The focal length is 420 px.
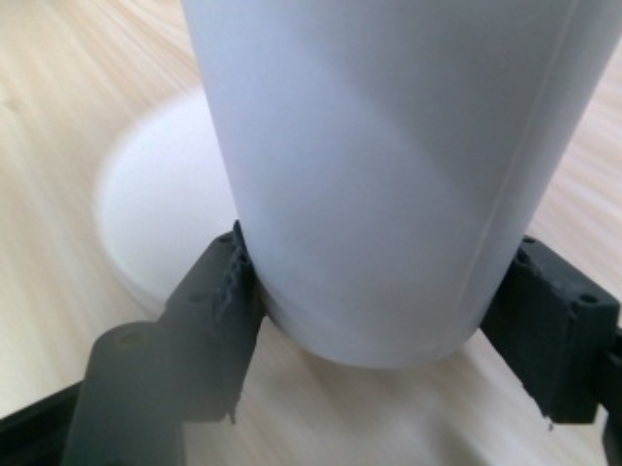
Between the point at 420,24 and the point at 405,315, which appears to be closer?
the point at 420,24

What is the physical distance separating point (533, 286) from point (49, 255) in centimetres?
14.3

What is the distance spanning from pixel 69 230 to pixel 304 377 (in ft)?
0.314

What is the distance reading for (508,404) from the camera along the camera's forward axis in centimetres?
11.0

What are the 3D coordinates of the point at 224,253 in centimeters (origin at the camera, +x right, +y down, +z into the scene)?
(-1.8, 0.4, 8.8)

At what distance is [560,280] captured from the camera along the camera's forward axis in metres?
0.072

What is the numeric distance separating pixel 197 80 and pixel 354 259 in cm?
15.8

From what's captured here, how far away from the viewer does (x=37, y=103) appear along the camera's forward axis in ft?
0.612

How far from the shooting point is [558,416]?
70 mm

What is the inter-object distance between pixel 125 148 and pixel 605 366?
0.536ft

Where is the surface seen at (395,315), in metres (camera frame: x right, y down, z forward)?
(0.015, 0.014, 0.072)

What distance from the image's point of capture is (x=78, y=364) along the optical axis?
122 mm

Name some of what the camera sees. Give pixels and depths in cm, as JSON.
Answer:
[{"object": "single white paper cup", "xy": [389, 164], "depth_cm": 5.0}]

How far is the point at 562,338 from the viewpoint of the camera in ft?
0.224

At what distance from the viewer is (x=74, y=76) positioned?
0.197 m

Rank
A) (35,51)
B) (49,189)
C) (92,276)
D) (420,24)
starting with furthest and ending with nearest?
(35,51), (49,189), (92,276), (420,24)

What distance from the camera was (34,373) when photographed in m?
0.121

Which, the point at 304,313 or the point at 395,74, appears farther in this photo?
the point at 304,313
